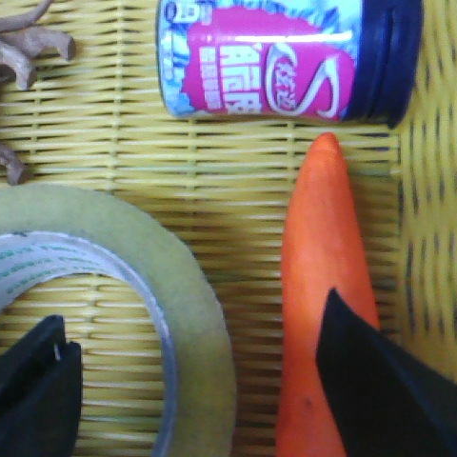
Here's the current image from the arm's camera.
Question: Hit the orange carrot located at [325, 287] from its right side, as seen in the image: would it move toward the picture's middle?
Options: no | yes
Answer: yes

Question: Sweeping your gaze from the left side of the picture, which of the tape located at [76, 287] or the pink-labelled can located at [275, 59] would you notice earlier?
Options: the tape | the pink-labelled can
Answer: the tape

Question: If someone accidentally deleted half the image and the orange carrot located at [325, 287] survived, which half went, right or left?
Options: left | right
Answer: left

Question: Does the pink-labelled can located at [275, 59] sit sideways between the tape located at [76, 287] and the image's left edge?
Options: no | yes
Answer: no

